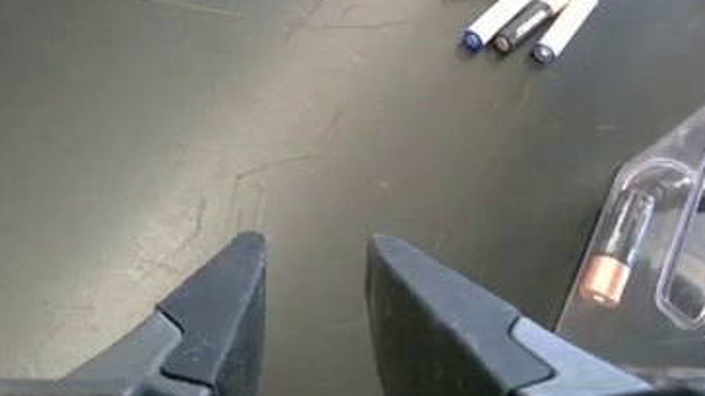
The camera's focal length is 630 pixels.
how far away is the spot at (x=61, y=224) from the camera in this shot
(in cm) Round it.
24
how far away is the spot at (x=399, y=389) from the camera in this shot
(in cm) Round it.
9
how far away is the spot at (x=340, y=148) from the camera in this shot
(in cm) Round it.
27
